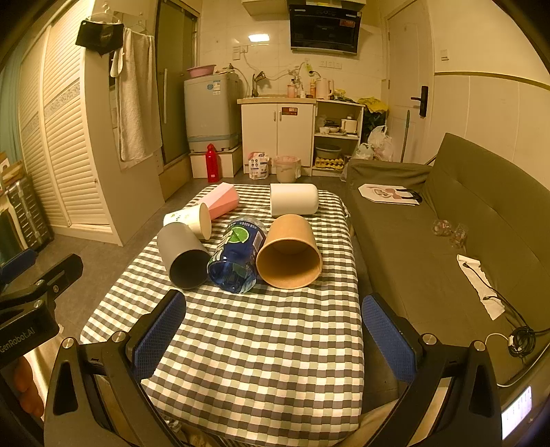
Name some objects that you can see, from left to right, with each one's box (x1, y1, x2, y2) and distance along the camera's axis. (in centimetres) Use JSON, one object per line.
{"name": "dark gray cup", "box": [157, 222, 210, 290], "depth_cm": 32.0}
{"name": "white paper cup", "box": [163, 203, 211, 240], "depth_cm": 35.2}
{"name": "washing machine", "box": [184, 72, 241, 153], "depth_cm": 172.0}
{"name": "pink box", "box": [198, 183, 240, 220], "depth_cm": 45.0}
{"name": "red bottle", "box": [205, 143, 220, 183], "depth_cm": 187.6}
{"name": "blue plastic bottle", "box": [207, 217, 266, 293], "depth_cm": 26.6}
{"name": "white cylindrical container", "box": [271, 183, 319, 216], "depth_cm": 43.7}
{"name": "trash can", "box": [273, 156, 301, 183], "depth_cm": 183.1}
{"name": "white cylindrical container", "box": [341, 116, 358, 134], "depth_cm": 190.5}

